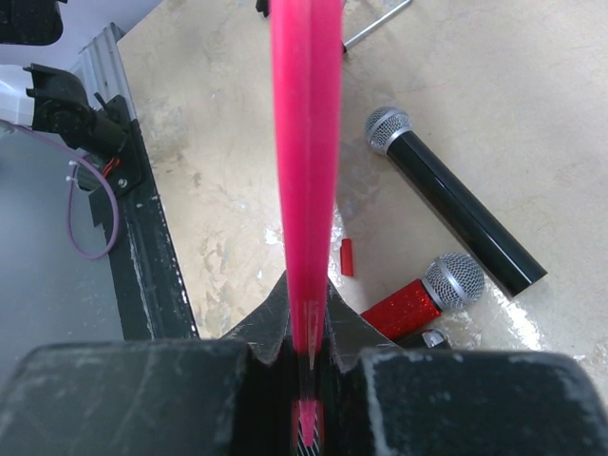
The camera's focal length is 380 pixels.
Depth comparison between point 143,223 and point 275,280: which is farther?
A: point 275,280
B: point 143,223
B

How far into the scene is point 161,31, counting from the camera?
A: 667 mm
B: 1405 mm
A

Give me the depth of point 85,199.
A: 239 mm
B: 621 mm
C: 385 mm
B

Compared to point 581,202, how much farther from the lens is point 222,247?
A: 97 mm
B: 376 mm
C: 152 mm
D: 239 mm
C

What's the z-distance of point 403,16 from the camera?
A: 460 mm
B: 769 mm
A

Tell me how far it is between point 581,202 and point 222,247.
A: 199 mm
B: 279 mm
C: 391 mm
C

